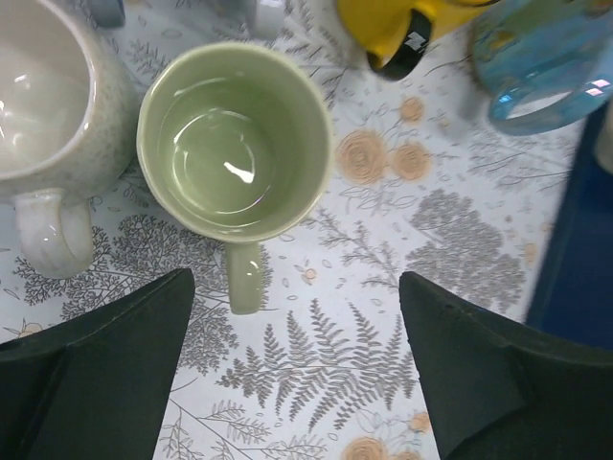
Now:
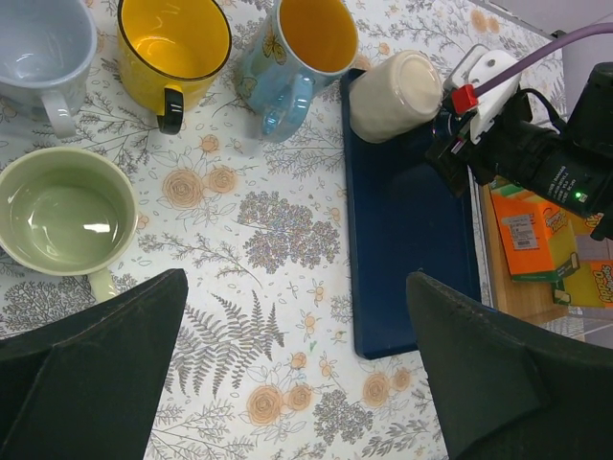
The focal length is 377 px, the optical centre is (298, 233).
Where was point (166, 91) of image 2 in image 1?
[412, 13]
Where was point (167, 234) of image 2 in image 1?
[323, 210]
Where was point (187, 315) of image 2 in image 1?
[312, 320]
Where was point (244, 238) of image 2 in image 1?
[411, 246]
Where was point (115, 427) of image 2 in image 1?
on the gripper
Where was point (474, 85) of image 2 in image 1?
out of view
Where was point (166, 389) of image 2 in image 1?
[258, 401]
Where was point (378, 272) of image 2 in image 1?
hidden
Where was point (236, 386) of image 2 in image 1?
[337, 427]
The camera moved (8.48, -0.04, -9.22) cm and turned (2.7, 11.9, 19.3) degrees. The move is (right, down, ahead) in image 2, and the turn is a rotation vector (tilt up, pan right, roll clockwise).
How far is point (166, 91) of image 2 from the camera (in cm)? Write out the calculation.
Match in image 1: (412, 13)
Lens distortion: small
With the camera's turn undone = (412, 13) rotated by (-2.7, -11.9, -19.3) degrees = (259, 29)
Disparity in x = 259 - 166 = 93 px
Pixels from centre = 259 - 298 = -39 px
Depth = (focal length * move right - pixels from centre * move ahead) / disparity = (377 * 8.48 - (-39) * (-9.22)) / 93 = (3196.96 - 359.58) / 93 = 2837.38 / 93 = 30.5 cm
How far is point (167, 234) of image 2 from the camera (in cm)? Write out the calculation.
Match in image 1: (323, 210)
Lens distortion: small
With the camera's turn undone = (323, 210) rotated by (-2.7, -11.9, -19.3) degrees = (240, 234)
Disparity in x = 240 - 167 = 73 px
Pixels from centre = 240 - 298 = -58 px
Depth = (focal length * move right - pixels from centre * move ahead) / disparity = (377 * 8.48 - (-58) * (-9.22)) / 73 = (3196.96 - 534.76) / 73 = 2662.2 / 73 = 36.5 cm
